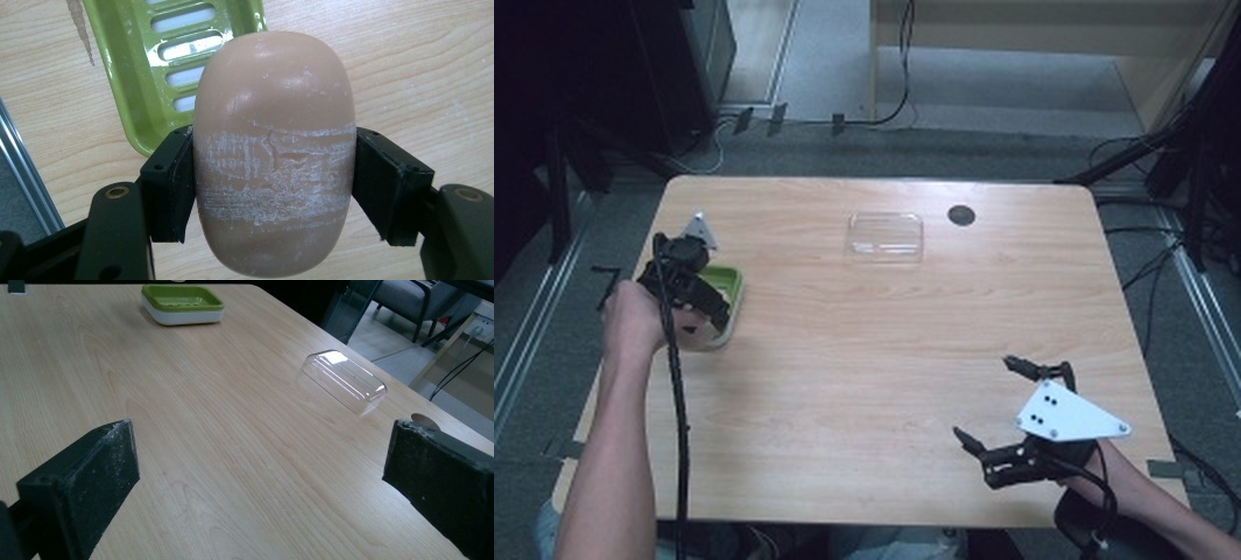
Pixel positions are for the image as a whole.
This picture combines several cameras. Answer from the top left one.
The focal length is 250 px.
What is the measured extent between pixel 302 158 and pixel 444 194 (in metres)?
0.038

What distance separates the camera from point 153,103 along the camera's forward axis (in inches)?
6.47

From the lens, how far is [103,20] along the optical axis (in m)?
0.136

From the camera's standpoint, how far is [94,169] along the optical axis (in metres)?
0.189

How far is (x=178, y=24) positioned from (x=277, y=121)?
0.124 metres

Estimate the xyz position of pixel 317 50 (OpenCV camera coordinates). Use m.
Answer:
(0.023, -0.029, 0.082)

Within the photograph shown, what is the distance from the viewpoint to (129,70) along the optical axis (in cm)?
15.0

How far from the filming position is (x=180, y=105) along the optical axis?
173 millimetres

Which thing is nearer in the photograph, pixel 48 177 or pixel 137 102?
pixel 137 102

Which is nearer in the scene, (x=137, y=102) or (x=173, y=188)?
(x=173, y=188)

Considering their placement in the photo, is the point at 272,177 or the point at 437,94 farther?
the point at 437,94

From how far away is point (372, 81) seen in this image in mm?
179

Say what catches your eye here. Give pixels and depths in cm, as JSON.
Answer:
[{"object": "green slotted soap dish", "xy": [169, 52], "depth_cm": 16.7}, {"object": "tan oval soap bar", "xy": [273, 152], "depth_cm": 7.8}]

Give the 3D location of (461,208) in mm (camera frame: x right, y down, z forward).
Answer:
(52, 17, 61)

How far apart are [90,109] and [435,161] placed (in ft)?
0.848

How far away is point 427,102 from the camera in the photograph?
0.182 m

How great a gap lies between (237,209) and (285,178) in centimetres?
1.9

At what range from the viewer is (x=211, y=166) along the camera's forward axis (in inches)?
3.26
